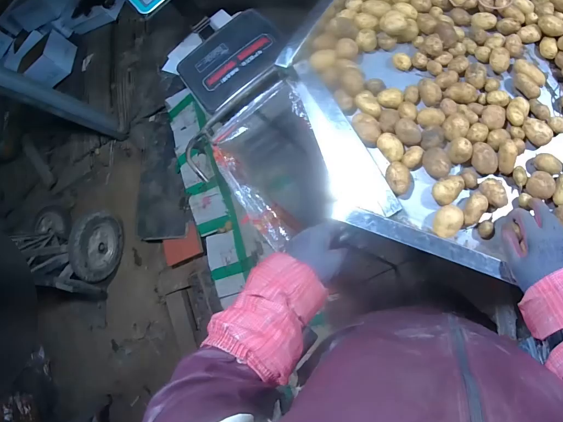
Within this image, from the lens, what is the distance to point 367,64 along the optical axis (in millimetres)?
524

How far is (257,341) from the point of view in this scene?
1.197 feet

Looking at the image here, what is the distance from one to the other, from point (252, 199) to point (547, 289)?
47.4cm

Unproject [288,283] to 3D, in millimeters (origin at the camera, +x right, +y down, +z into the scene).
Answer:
(8, 92, 428)

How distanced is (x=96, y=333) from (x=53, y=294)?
1.583ft

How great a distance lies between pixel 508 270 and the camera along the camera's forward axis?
36.5cm

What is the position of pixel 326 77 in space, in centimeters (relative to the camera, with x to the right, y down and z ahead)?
(6.3, -21.1, 49.8)

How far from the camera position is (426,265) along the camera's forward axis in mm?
1021

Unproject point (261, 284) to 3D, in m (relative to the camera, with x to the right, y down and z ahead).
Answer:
(-0.027, 0.095, 0.434)

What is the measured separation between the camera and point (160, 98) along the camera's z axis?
155.1 centimetres

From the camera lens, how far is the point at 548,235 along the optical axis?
32.4 cm

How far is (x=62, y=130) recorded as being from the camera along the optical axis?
1.956 metres

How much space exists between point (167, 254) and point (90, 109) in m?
1.115

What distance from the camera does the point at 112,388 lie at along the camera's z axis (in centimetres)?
145.0

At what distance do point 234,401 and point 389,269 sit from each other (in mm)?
942

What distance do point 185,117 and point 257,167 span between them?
52.1 cm

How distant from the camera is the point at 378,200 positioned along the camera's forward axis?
478 mm

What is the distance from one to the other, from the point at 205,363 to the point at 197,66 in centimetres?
99.3
